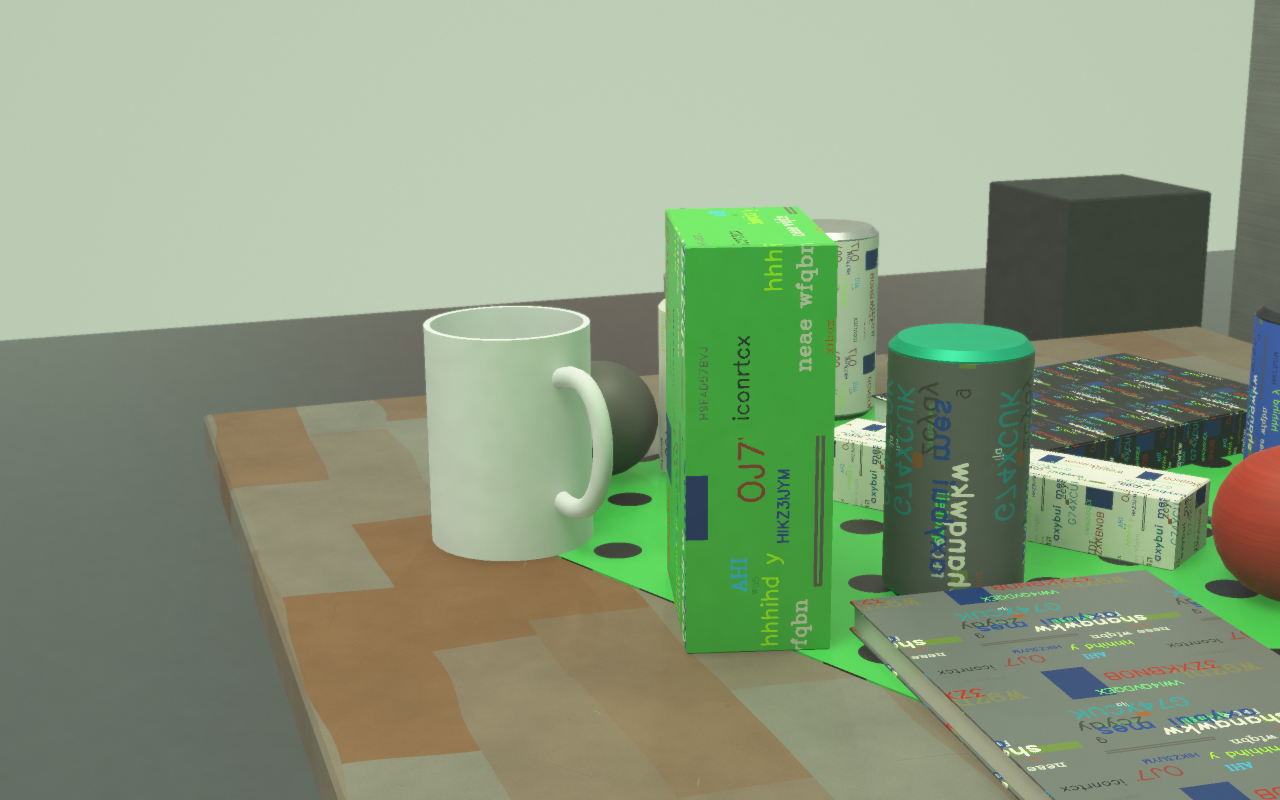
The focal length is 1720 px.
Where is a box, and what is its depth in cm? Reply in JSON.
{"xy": [750, 427], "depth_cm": 71.7}
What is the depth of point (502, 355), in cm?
83.0
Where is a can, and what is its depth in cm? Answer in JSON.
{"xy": [956, 457], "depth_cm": 76.5}
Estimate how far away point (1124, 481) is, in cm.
85.6
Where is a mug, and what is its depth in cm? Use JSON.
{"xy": [514, 432], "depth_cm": 84.1}
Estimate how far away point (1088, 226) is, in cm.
337.9
